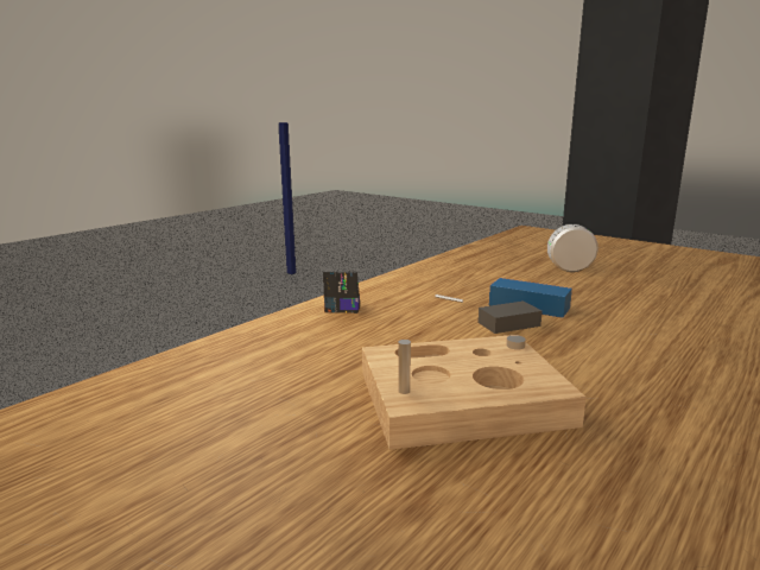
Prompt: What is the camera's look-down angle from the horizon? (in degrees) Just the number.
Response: 18

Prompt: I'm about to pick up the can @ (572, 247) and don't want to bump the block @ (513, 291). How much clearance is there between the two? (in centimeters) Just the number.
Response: 18

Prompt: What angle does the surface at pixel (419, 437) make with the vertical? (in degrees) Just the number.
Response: 0

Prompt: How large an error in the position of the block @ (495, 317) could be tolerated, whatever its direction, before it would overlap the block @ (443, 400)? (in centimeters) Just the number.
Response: 8

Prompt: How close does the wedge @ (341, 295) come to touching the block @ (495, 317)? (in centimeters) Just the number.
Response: 18

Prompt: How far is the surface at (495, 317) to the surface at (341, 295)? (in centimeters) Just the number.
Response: 23

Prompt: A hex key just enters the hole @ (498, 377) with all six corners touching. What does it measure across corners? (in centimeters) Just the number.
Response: 5

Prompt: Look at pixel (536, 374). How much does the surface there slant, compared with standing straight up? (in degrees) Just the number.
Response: 90

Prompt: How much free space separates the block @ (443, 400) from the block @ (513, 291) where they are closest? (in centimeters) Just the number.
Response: 17

